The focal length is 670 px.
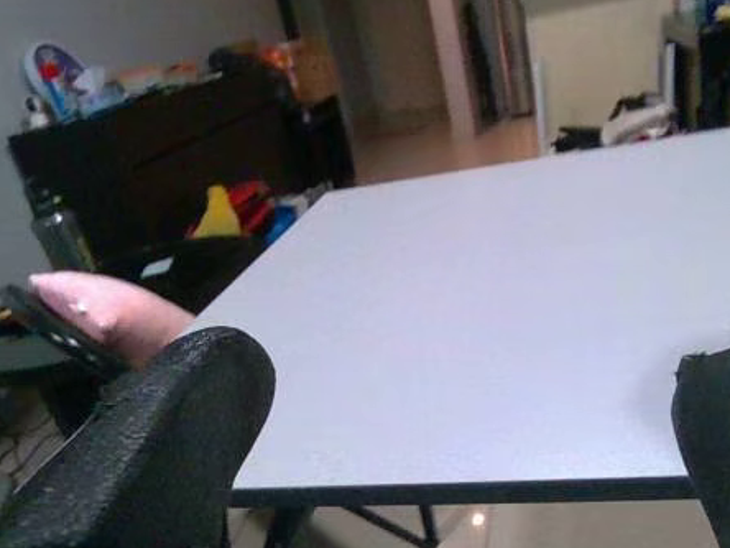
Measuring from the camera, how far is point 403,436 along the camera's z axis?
41.1 centimetres

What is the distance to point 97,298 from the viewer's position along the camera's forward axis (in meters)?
0.930

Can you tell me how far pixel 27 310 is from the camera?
844 mm

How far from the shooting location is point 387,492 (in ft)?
1.228

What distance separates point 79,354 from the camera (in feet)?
2.636

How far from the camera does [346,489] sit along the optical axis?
38.3 centimetres

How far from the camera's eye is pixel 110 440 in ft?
0.219

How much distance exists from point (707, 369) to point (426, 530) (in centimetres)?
119.5

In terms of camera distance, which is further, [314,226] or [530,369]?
[314,226]

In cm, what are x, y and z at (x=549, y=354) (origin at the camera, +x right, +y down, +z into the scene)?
(12.9, 5.6, 45.6)

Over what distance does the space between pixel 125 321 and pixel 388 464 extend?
0.604 m

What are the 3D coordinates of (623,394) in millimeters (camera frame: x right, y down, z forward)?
(157, 72, 392)

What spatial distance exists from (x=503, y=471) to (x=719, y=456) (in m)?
0.288

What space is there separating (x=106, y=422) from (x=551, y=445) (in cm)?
33.2

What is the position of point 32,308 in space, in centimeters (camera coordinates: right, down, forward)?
(-40.5, 4.3, 84.6)

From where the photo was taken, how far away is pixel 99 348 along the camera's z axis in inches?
32.05

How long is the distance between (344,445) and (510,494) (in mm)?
115

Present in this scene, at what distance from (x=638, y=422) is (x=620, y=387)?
40mm

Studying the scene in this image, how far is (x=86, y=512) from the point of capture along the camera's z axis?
0.059m
